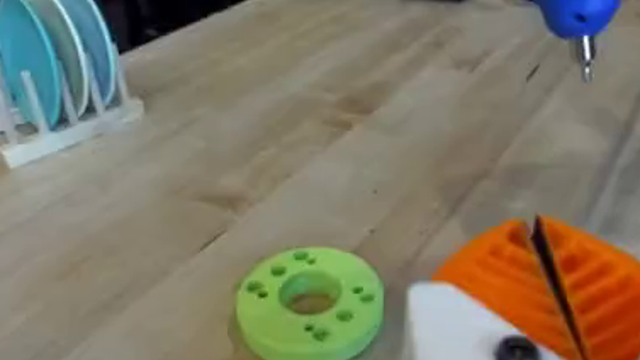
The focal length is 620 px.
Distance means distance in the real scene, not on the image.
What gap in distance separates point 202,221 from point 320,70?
10.83 inches

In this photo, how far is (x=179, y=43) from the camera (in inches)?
29.89

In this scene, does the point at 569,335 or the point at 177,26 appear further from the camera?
the point at 177,26

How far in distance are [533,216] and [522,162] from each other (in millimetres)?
77

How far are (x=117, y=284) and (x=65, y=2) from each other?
0.281 meters

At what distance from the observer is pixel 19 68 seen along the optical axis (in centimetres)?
57.3

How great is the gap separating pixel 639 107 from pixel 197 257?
444 millimetres

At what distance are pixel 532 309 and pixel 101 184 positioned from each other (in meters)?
0.452

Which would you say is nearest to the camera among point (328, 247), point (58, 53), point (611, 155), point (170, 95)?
point (328, 247)

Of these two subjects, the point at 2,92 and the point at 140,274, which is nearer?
the point at 140,274

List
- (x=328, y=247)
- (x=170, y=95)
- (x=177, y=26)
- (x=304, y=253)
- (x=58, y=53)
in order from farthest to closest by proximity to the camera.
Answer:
1. (x=177, y=26)
2. (x=170, y=95)
3. (x=58, y=53)
4. (x=328, y=247)
5. (x=304, y=253)

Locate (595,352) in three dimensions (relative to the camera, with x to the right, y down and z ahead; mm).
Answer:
(54, 34, 116)

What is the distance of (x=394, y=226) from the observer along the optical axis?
1.486ft

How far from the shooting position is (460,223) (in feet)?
1.483

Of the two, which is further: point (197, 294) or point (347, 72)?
point (347, 72)

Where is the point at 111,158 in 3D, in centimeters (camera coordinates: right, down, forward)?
(-17.7, -1.8, 55.2)

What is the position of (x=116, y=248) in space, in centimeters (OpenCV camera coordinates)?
(-14.2, 4.9, 45.1)

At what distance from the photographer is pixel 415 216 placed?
1.513 feet

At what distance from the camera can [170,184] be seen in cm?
51.5

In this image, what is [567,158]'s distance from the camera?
51.6 cm

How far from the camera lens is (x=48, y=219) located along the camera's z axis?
483mm

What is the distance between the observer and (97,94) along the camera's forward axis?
570 millimetres

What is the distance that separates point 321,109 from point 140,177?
0.183 metres
